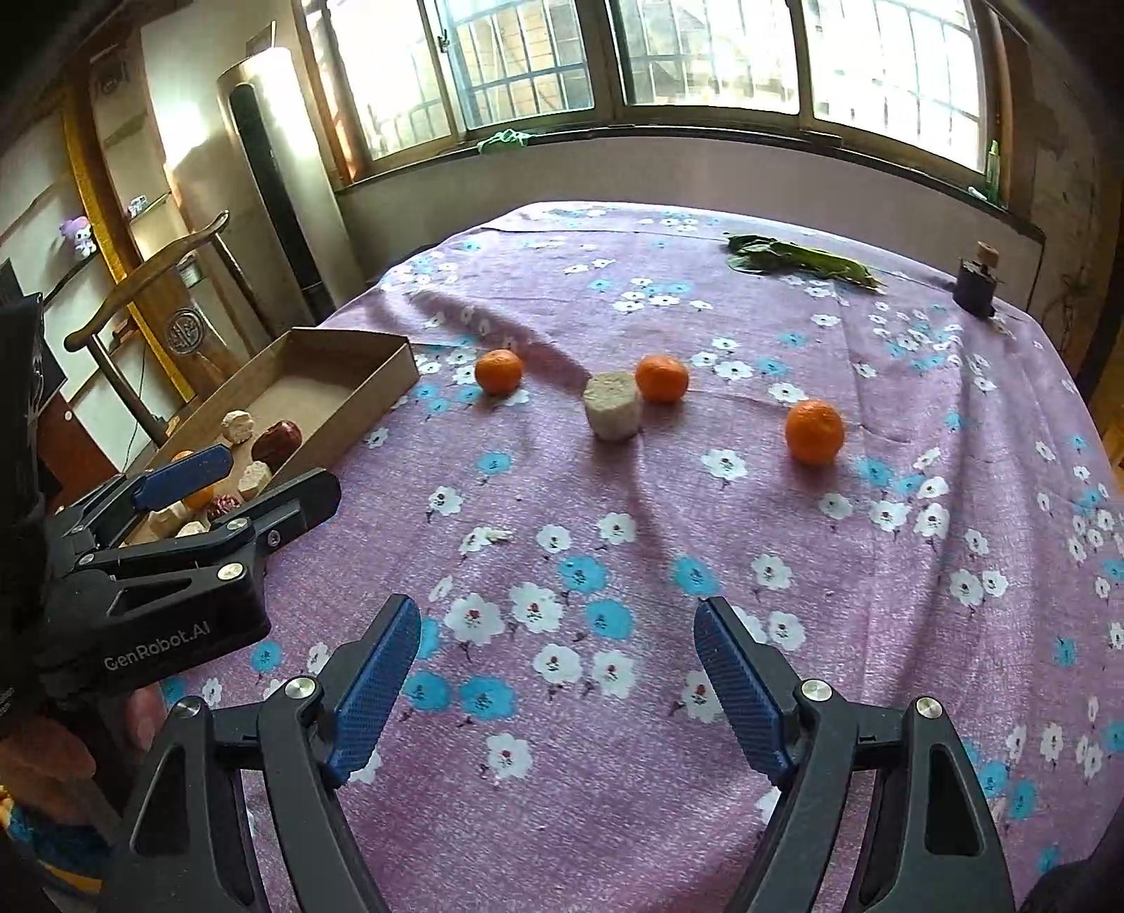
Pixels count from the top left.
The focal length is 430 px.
If a marble started at the tall appliance at (x=298, y=261) and rolled straight toward the right edge of the photo, would it cross the photo's centre line?
yes

If this were one lens of a stereo pair, which would show the smaller disparity between left and right images: the tall appliance at (x=298, y=261) or the orange at (x=813, y=429)?
the tall appliance

Is `depth(the tall appliance at (x=298, y=261)) - depth(the tangerine at (x=497, y=369))` positive or negative?
positive

If the goal is to get the orange at (x=813, y=429) farther from the photo's vertical midline, should I tap its left or right side?
left

If the orange at (x=813, y=429) were moved slightly leftward in the frame, would it get farther from the tangerine at (x=497, y=369) in the image?
no

If the robot finishes with the tangerine at (x=497, y=369) and moves on to the tall appliance at (x=298, y=261), is its sideways motion in the image to the left or right?
left

